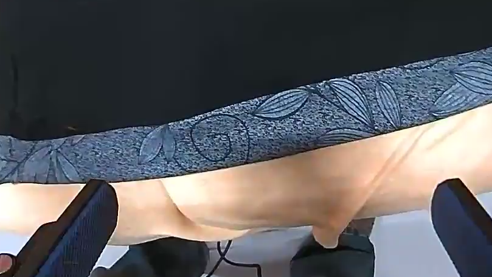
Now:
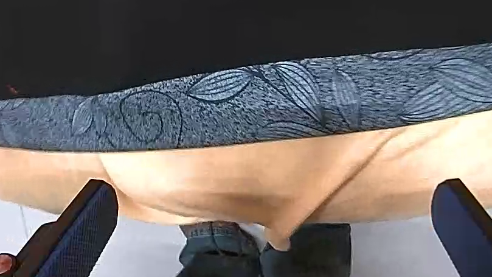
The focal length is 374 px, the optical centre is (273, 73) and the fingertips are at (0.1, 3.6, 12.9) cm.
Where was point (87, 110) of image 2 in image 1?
[157, 138]
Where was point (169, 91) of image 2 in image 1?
[237, 114]
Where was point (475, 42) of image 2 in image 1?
[483, 47]
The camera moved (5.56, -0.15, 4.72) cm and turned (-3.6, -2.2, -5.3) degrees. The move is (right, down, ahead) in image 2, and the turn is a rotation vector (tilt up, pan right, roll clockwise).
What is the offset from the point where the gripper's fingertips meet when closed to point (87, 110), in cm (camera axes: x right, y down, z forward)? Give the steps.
In image 1: (157, 138)
Lens distortion: too large to triangulate
Depth ≈ 28.1 cm
Right of the camera ≈ -15.3 cm
Down from the camera ≈ 3.1 cm
From the fingertips = (right, down, depth) − fingertips = (-15.3, 3.1, 28.1) − (0.1, 3.6, 12.9) = (-15.4, -0.5, 15.2) cm
Between the fingers? no
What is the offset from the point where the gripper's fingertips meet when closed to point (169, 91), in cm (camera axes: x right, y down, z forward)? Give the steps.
In image 1: (237, 114)
Lens distortion: small
Corrected for the turn = (237, 114) rotated by (3.6, 2.2, 5.3) degrees = (249, 87)
Parallax in x = 249 − 169 = 80 px
Pixels from centre = 249 − 273 = -24 px
Depth = (focal length × move right − pixels from centre × move ahead) / parallax = (374 × 5.56 − (-24) × 4.72) / 80 = (2079.44 − (-113.28)) / 80 = 2192.72 / 80 = 27.4 cm
Right of the camera ≈ -7.8 cm
Down from the camera ≈ 1.4 cm
From the fingertips = (right, down, depth) − fingertips = (-7.8, 1.4, 27.4) − (0.1, 3.6, 12.9) = (-7.9, -2.2, 14.5) cm
Between the fingers? no
